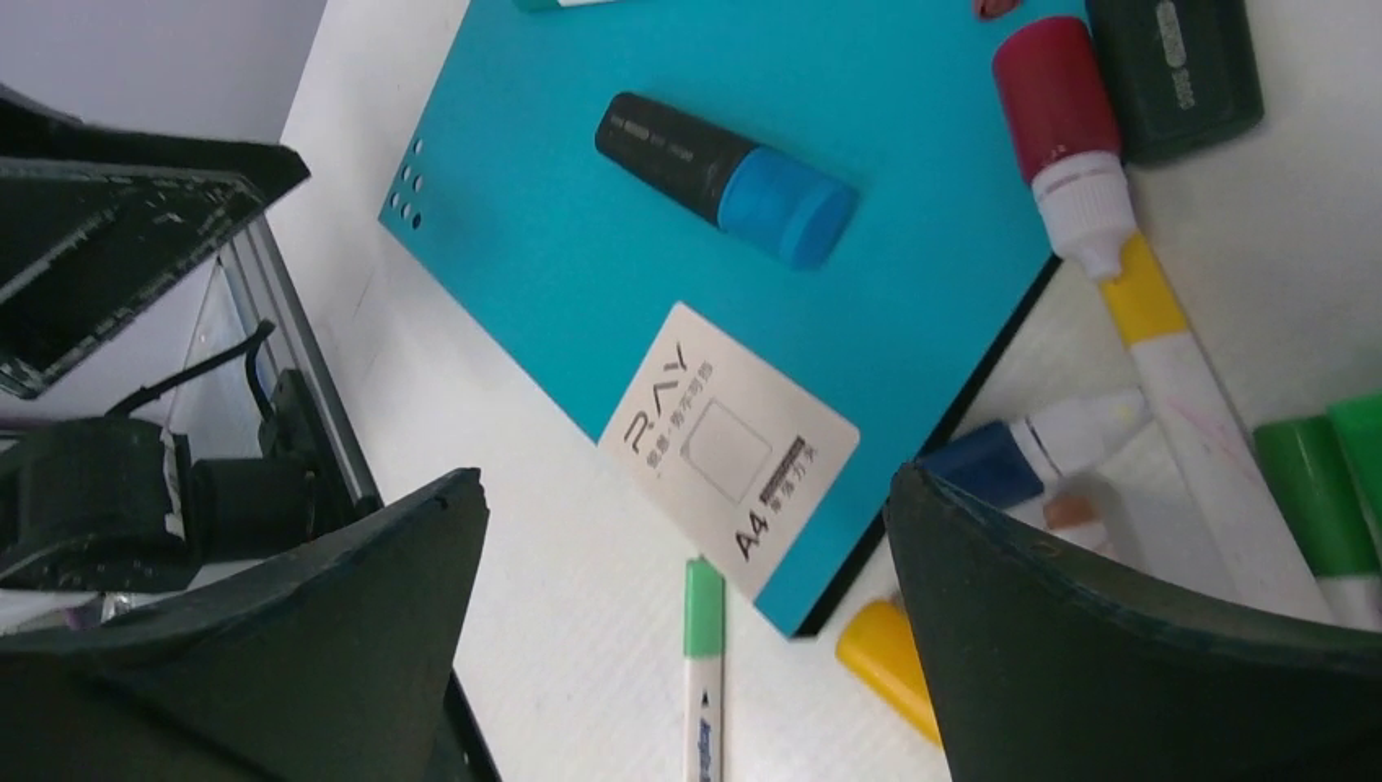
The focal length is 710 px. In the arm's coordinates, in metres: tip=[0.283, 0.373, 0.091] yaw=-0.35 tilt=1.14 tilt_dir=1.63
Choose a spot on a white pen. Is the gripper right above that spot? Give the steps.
White pen: pixel (703, 636)
Where the gripper would land: (821, 479)
Offset right in the image ≈ -0.053 m
Offset up in the image ≈ -0.051 m
Image right, in the arm's axes = (cos(yaw), sin(yaw)) = (cos(-0.35), sin(-0.35)) = (0.939, -0.343)
Image up, in the arm's axes = (-sin(yaw), cos(yaw)) = (0.343, 0.939)
Move = offset right × image right + offset up × image up = -0.053 × (0.939, -0.343) + (-0.051) × (0.343, 0.939) = (-0.067, -0.030) m
Target = tip + move = (0.283, 0.373) + (-0.067, -0.030) = (0.216, 0.343) m
Length of the move = √((-0.067)² + (-0.030)²) = 0.073 m
Lined up (within 0.02 m)? 0.073 ≥ 0.02, so no
